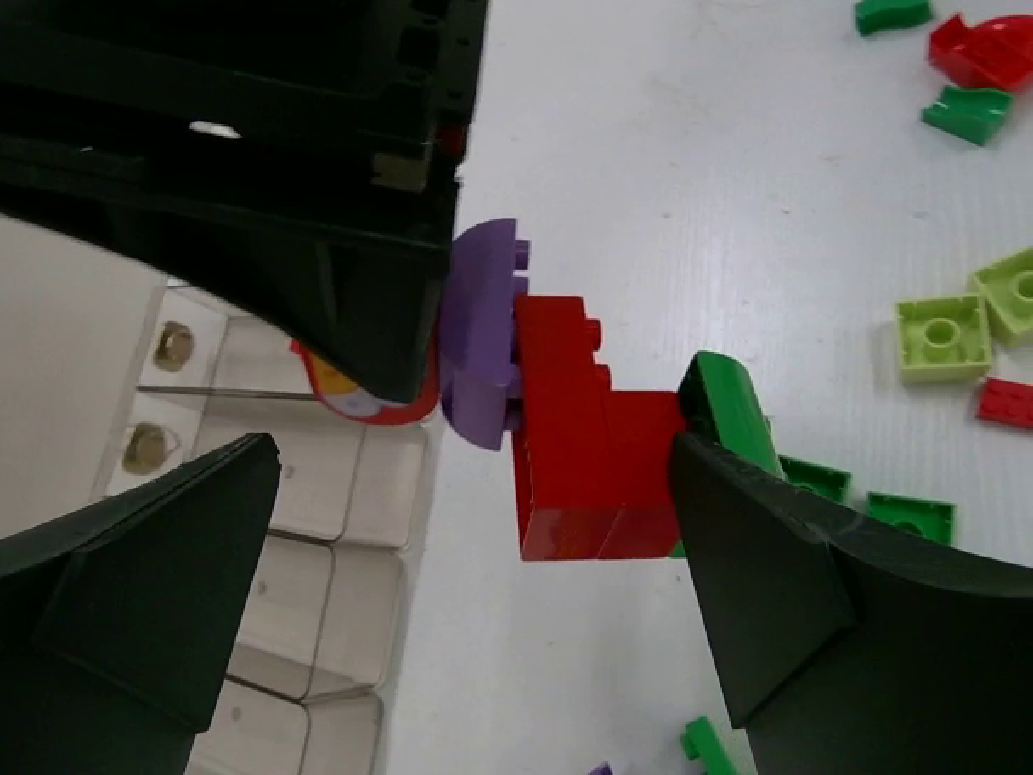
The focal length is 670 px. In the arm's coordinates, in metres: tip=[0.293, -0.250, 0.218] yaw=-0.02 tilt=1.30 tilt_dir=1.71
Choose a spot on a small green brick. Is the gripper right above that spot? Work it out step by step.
Small green brick: at (943, 332)
Where the gripper would land: (696, 543)
Offset right in the image ≈ 0.117 m
Offset up in the image ≈ 0.079 m
Image right, in the arm's axes = (cos(yaw), sin(yaw)) = (cos(-0.02), sin(-0.02)) = (1.000, -0.020)
Image up, in the arm's axes = (-sin(yaw), cos(yaw)) = (0.020, 1.000)
Move = offset right × image right + offset up × image up = 0.117 × (1.000, -0.020) + 0.079 × (0.020, 1.000) = (0.119, 0.077) m
Target = tip + move = (0.293, -0.250) + (0.119, 0.077) = (0.412, -0.173) m
Length of the move = √(0.119² + 0.077²) = 0.142 m
Lined up (within 0.02 m)? 0.142 ≥ 0.02, so no
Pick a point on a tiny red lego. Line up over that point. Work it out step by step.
Tiny red lego: at (986, 56)
Where the gripper would land: (696, 543)
Offset right in the image ≈ 0.160 m
Offset up in the image ≈ 0.205 m
Image right, in the arm's axes = (cos(yaw), sin(yaw)) = (cos(-0.02), sin(-0.02)) = (1.000, -0.020)
Image up, in the arm's axes = (-sin(yaw), cos(yaw)) = (0.020, 1.000)
Move = offset right × image right + offset up × image up = 0.160 × (1.000, -0.020) + 0.205 × (0.020, 1.000) = (0.164, 0.202) m
Target = tip + move = (0.293, -0.250) + (0.164, 0.202) = (0.457, -0.048) m
Length of the move = √(0.164² + 0.202²) = 0.260 m
Lined up before the move (within 0.02 m)? 0.260 ≥ 0.02, so no
